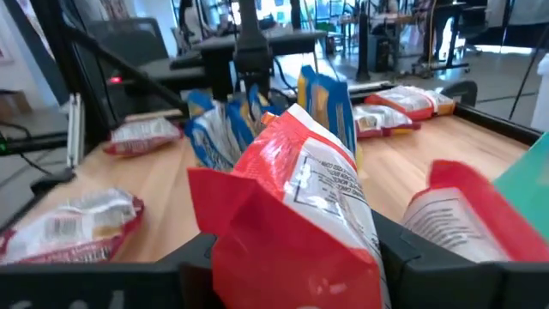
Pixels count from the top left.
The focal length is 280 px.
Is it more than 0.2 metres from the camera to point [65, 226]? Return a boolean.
true

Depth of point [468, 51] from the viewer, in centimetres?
460.7 centimetres

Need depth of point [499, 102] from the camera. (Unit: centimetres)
303.5 centimetres

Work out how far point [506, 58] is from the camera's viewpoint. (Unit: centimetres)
466.6 centimetres

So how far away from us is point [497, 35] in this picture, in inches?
175.1 inches

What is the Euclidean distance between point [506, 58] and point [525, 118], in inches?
113.6 inches

